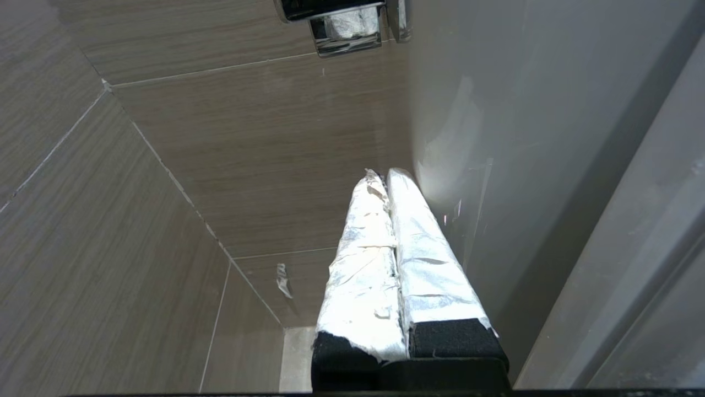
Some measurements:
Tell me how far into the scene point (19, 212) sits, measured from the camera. about 0.291m
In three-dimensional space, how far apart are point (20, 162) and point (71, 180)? about 0.051m
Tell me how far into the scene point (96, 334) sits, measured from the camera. about 0.346m
